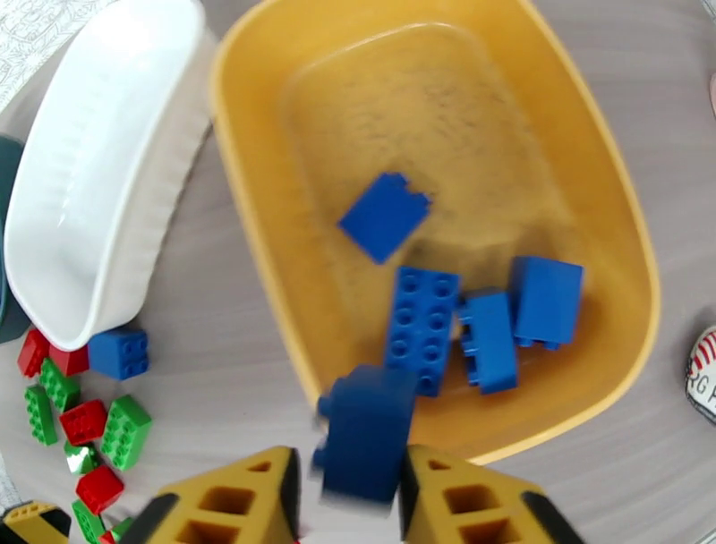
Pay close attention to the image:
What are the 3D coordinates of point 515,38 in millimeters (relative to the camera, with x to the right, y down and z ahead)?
(82, -122, 149)

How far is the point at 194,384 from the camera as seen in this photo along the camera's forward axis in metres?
0.234

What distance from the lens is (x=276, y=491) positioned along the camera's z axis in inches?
2.62

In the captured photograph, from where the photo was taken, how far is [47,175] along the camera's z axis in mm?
225

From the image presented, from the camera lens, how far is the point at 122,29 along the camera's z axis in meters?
0.205

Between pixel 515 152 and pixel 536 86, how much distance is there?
0.043 metres

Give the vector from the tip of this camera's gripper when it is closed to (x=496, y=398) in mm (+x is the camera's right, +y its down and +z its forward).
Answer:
(70, 15, 88)

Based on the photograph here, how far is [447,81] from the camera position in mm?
195

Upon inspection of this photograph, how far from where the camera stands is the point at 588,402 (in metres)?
0.131

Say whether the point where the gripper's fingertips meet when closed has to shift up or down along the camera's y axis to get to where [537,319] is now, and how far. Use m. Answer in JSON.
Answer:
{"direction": "up", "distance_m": 0.028}

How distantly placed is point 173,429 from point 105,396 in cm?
8.2

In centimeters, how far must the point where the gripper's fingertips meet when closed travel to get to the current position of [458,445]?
7.7

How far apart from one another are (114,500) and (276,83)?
37.9cm

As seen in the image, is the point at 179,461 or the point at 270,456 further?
the point at 179,461

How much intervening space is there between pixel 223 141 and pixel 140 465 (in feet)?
0.909

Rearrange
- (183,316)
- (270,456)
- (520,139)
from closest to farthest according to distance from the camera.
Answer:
(270,456) → (520,139) → (183,316)

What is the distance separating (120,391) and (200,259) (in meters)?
0.142

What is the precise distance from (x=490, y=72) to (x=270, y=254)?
6.51 inches

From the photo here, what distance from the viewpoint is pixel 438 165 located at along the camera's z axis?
19.8cm

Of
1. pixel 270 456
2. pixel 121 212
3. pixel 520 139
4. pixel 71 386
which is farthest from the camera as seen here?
pixel 71 386

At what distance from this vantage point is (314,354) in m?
0.160

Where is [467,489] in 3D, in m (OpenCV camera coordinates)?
(0.024, 0.046, 0.068)

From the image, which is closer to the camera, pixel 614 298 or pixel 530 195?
pixel 614 298

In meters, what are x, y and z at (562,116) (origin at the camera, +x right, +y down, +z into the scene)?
(0.100, -0.077, 0.148)

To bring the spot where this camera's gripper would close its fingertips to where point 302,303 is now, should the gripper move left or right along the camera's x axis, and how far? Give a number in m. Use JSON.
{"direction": "left", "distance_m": 0.026}

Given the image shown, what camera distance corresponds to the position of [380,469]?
0.254 feet

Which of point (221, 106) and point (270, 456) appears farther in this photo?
point (221, 106)
